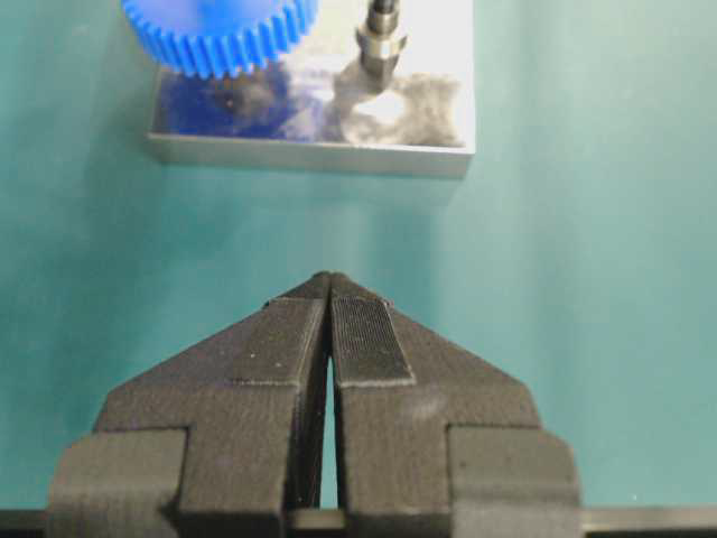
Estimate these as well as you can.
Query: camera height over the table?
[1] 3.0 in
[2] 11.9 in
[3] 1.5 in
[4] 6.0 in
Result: 2
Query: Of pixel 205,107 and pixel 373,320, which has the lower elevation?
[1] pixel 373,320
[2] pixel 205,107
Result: 2
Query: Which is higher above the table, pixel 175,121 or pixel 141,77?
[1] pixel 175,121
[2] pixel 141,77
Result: 1
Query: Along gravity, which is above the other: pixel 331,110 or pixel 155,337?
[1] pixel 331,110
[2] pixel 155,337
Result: 1
